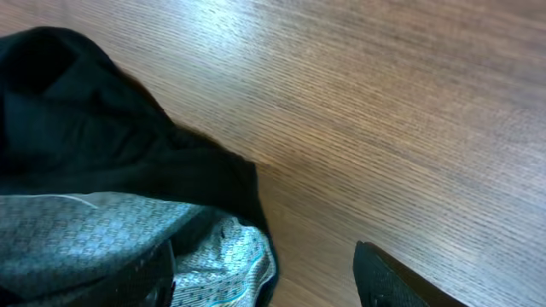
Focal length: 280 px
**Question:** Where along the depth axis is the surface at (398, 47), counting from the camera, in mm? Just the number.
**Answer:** 156

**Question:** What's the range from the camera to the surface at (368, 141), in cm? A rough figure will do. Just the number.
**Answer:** 18

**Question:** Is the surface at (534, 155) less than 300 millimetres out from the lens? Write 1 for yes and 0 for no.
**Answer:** 1

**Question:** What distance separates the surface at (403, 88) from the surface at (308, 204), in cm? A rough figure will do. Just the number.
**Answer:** 10

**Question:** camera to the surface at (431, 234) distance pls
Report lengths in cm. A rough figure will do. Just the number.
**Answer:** 18

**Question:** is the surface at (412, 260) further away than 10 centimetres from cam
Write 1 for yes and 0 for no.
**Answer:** 1

